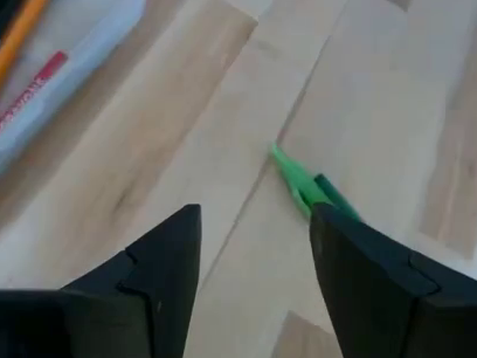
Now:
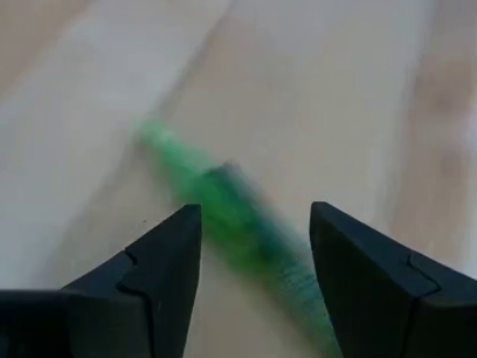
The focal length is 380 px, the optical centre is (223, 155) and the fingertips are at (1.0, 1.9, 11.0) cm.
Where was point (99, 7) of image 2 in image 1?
[235, 66]
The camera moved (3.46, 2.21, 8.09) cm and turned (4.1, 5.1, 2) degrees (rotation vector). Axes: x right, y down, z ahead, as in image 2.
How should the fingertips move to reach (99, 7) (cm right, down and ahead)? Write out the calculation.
Match in image 1: (235, 66)
Lens distortion: small
With the camera's turn undone = (235, 66) rotated by (-4.1, -5.1, -2) degrees = (199, 94)
Parallax in x = 199 - 99 = 100 px
Pixels from centre = 199 - 223 = -24 px
Depth = (focal length × move right - pixels from centre × move ahead) / parallax = (380 × 3.46 - (-24) × 8.09) / 100 = (1314.8 - (-194.16)) / 100 = 1508.96 / 100 = 15.1 cm
Right of the camera = (x - centre x) × depth / focal length = (99 - 223) × 15.1 / 380 = -4.9 cm
Down from the camera = (y - centre y) × depth / focal length = (7 - 155) × 15.1 / 380 = -5.9 cm
From the fingertips = (right, down, depth) - fingertips = (-4.9, -5.9, 15.1) - (1.0, 1.9, 11.0) = (-5.9, -7.8, 4.1) cm
If I closed now, would that point be between the fingertips? no
